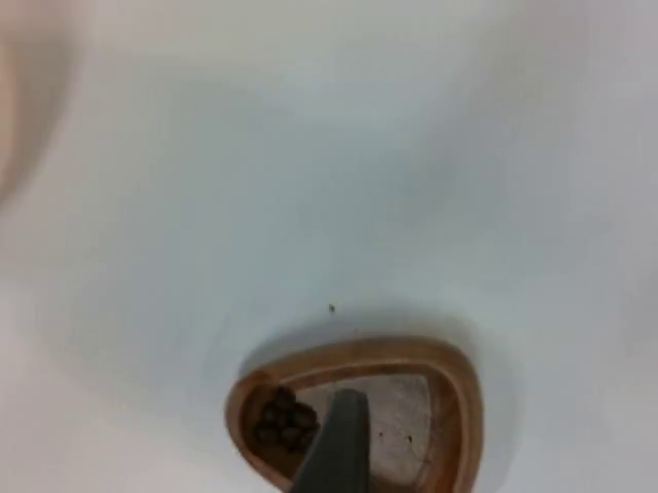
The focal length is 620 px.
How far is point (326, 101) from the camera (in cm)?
25.0
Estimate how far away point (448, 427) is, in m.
0.24
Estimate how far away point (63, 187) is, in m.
0.26
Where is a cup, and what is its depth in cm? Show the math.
Pixel: (452, 390)
Edge pixels: (226, 414), (481, 414)
Size in pixels = 481 - 226 = 255 px
True size: about 9.6 cm
Depth = focal length * true size / size in pixels = 620 * 9.6 / 255 = 23.3 cm
